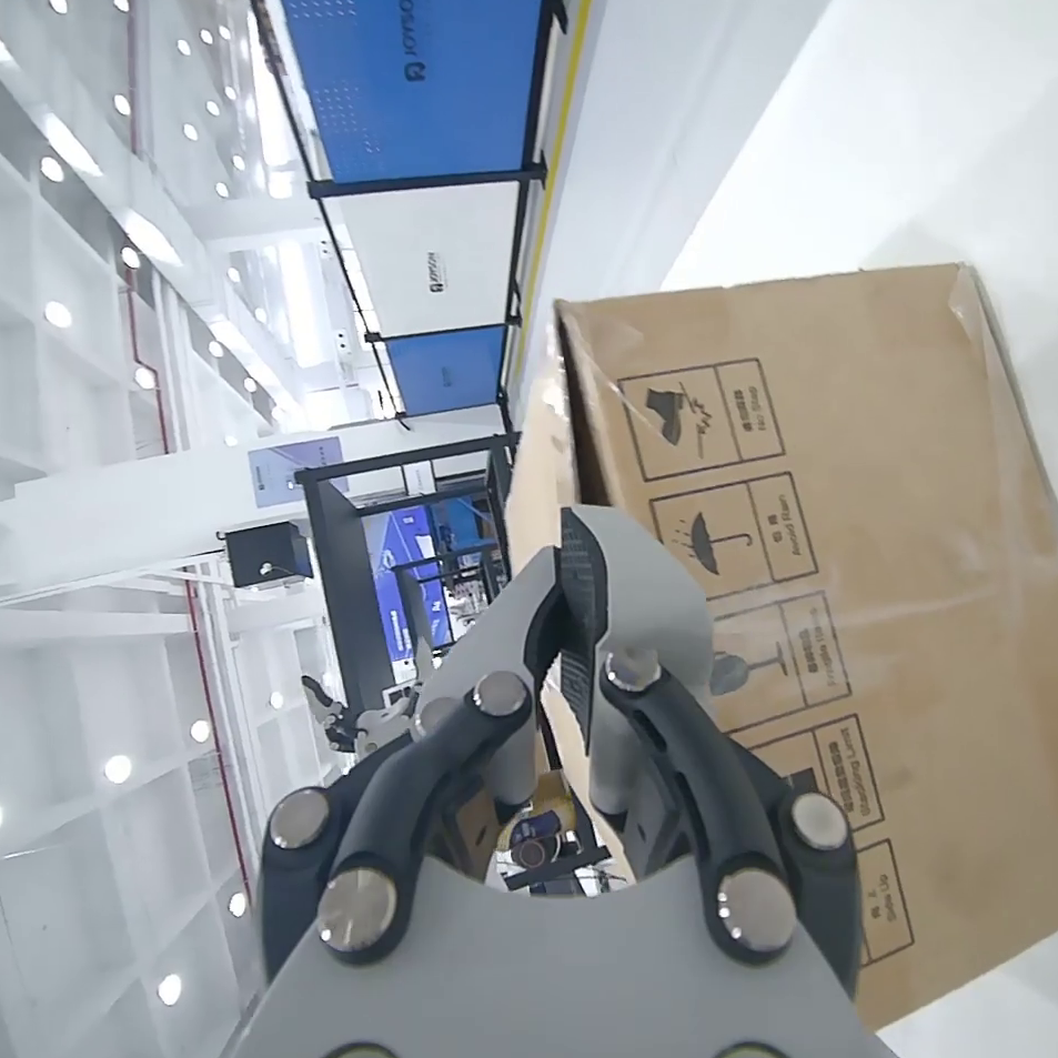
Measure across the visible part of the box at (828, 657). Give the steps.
Actual span ≈ 23.9 cm
Edge pixels: (700, 291), (946, 992)
Span in the image = √((946 - 700)² + (992 - 291)²) = 743 px
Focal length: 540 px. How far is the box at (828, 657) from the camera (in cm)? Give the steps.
Depth = focal length · actual span / span in the image = 540 · 23.9 / 743 = 17.4 cm
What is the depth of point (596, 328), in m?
0.175
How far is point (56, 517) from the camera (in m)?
3.154
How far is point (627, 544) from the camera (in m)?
0.102
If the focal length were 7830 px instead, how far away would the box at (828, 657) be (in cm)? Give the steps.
Depth = focal length · actual span / span in the image = 7830 · 23.9 / 743 = 251.9 cm
